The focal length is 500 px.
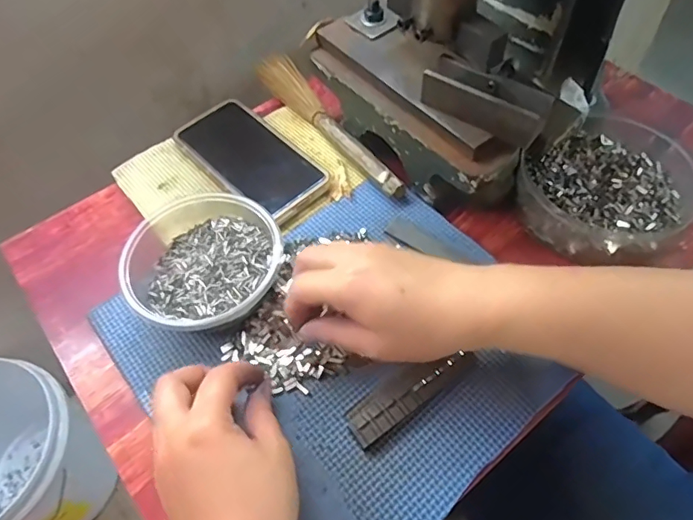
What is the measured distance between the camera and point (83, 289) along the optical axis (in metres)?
0.421

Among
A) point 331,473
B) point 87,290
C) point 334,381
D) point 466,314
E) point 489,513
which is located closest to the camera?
point 466,314

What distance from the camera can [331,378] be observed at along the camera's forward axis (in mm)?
352

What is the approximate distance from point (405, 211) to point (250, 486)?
0.257m

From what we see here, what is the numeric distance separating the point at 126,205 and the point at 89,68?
0.254 meters

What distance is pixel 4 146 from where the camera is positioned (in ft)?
2.013

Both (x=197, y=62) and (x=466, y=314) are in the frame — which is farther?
(x=197, y=62)

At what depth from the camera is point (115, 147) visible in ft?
2.186

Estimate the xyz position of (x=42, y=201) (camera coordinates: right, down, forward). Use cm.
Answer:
(-40.7, -7.8, 67.0)

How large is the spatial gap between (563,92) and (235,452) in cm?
40.5

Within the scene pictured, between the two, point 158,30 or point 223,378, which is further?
point 158,30

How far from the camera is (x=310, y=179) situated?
17.47 inches

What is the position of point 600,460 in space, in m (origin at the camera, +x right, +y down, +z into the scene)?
(0.222, 0.174, 0.436)

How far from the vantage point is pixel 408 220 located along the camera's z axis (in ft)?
1.400

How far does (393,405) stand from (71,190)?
1.842 feet

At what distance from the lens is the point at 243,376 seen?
311 mm

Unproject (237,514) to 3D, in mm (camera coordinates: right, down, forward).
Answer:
(-55, 129, 253)

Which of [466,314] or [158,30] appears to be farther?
[158,30]

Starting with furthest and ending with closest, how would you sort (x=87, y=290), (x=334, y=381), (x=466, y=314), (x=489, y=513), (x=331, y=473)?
1. (x=489, y=513)
2. (x=87, y=290)
3. (x=334, y=381)
4. (x=331, y=473)
5. (x=466, y=314)

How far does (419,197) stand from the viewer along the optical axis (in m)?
0.440

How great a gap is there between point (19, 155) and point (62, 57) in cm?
13.4

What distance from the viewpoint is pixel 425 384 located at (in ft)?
1.109

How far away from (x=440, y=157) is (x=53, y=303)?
1.098 ft
